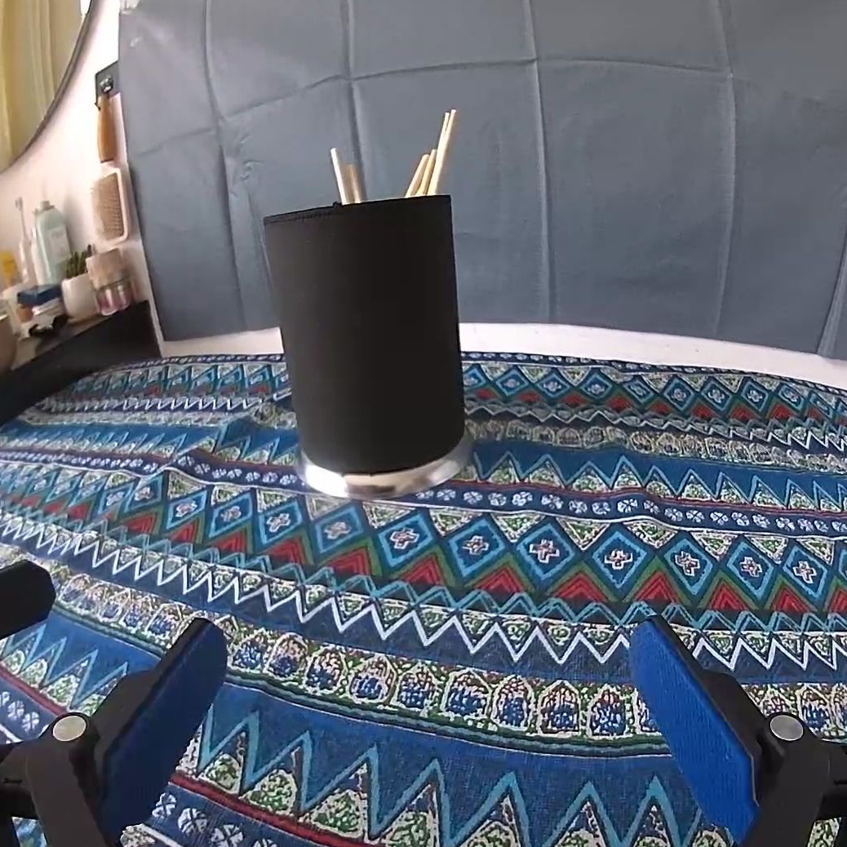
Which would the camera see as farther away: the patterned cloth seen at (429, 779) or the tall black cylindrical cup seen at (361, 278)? tall black cylindrical cup
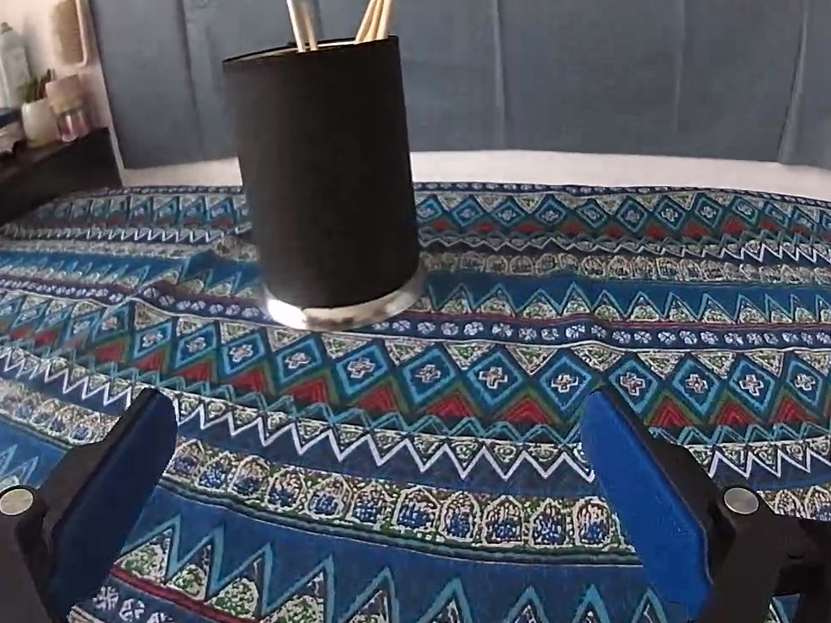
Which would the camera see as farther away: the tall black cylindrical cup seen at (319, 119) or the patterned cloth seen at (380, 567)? tall black cylindrical cup
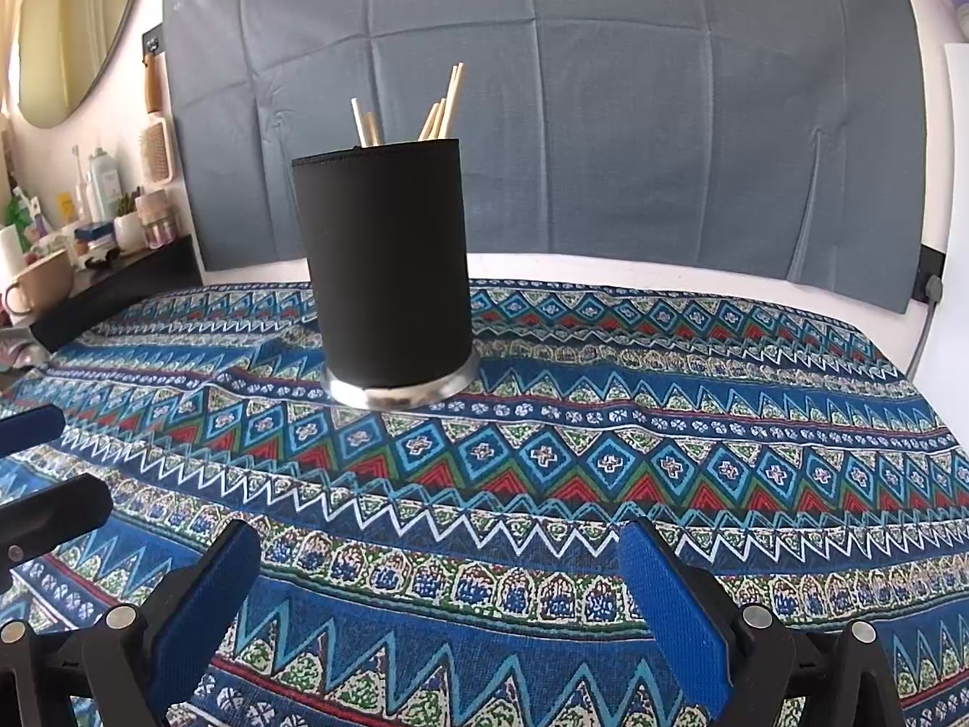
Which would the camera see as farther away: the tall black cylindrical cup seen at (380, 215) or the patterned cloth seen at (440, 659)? tall black cylindrical cup
